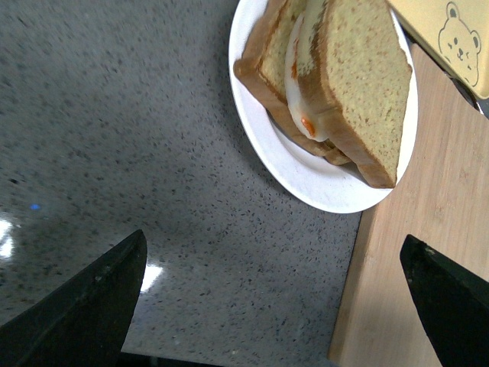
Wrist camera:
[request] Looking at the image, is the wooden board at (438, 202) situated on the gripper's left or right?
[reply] Right.
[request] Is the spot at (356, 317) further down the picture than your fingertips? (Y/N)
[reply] Y.
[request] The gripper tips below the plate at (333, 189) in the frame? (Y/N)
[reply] Y.
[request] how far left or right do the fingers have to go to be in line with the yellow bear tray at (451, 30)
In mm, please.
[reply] 259 millimeters right.
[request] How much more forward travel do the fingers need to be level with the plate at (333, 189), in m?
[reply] Around 0.125 meters.
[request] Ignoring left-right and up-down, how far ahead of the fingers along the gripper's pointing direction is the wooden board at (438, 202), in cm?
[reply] Around 19.6 centimeters.
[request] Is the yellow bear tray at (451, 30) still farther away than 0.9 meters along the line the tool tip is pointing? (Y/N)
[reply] N.
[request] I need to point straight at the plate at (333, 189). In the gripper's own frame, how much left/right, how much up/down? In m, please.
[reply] 0.059 meters right, 0.052 meters down.
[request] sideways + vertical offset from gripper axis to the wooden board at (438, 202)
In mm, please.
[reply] 201 millimeters right, 111 millimeters down.
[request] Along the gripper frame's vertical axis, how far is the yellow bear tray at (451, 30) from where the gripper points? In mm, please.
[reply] 48 millimeters up.
